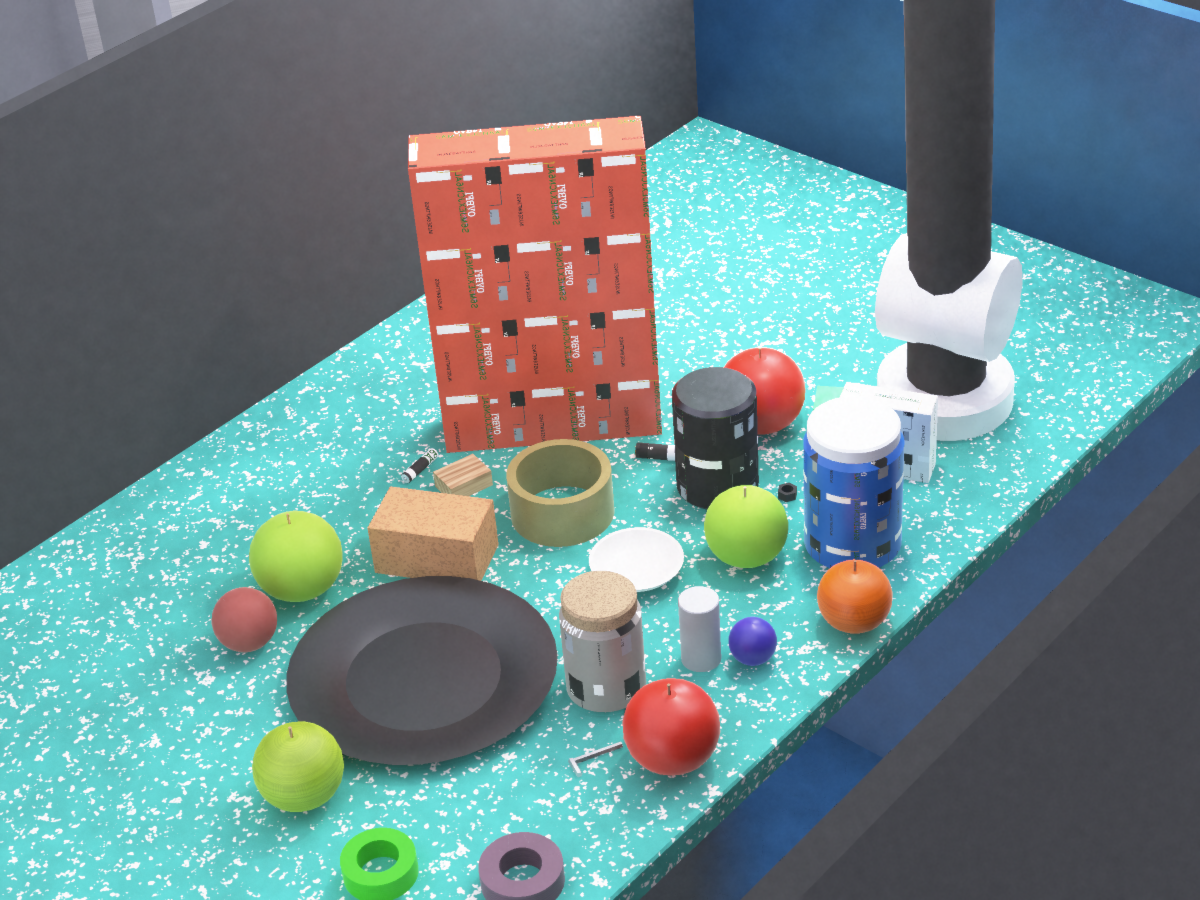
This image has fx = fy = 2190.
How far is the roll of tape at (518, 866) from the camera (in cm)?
162.3
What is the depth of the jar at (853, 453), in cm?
185.4
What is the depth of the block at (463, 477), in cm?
198.7
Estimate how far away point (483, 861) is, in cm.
161.4
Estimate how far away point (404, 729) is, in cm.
174.9
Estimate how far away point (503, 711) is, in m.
1.748
